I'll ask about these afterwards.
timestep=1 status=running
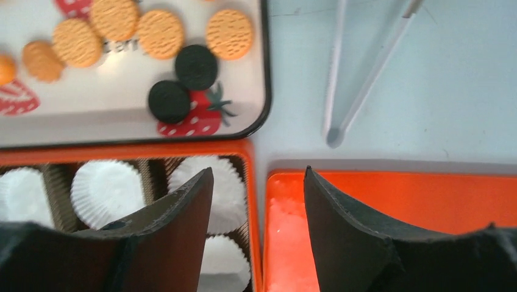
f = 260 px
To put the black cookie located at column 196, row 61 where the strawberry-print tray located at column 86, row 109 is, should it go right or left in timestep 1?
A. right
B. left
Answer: B. left
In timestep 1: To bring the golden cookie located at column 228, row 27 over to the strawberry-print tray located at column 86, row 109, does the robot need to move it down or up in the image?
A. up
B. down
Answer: B. down
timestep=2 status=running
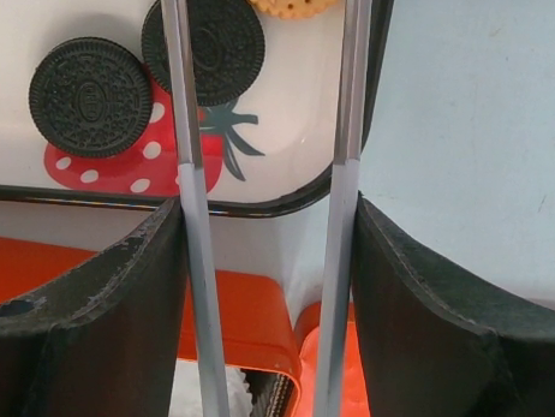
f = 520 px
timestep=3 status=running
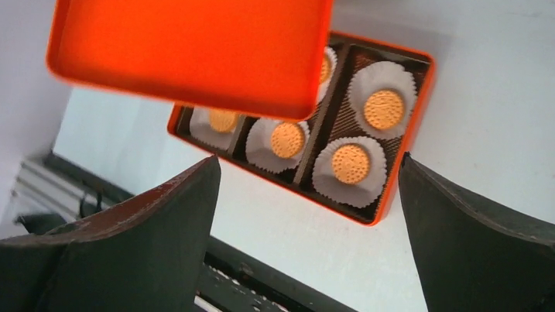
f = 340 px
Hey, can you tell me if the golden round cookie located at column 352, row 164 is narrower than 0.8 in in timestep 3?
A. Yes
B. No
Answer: B. No
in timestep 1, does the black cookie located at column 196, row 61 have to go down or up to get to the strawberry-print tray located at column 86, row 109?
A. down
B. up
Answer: A. down
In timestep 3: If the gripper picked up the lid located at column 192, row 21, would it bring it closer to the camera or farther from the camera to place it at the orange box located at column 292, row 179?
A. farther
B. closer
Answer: A. farther
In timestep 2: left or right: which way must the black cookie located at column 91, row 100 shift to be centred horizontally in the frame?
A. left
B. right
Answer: B. right
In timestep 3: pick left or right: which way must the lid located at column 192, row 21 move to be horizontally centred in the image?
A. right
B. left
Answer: A. right
